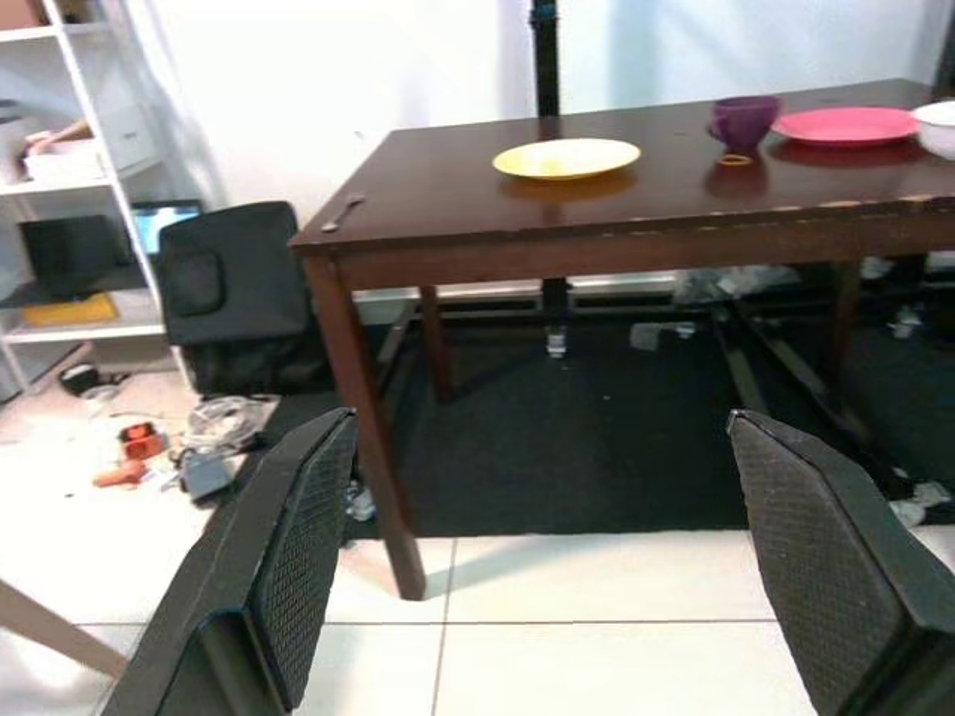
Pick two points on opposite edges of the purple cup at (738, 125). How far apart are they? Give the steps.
Real size ≈ 7.7 cm
Edges: (709, 125), (770, 125)
Size in the image = 770 − 709 = 61 px
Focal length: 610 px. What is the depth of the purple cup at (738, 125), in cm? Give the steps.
Depth = focal length × real size ÷ size in the image = 610 × 7.7 ÷ 61 = 77.0 cm
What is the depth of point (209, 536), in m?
0.08
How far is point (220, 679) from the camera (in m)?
0.07
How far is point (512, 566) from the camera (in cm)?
100.3
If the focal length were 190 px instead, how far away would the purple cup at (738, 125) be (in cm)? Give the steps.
Depth = focal length × real size ÷ size in the image = 190 × 7.7 ÷ 61 = 24.0 cm
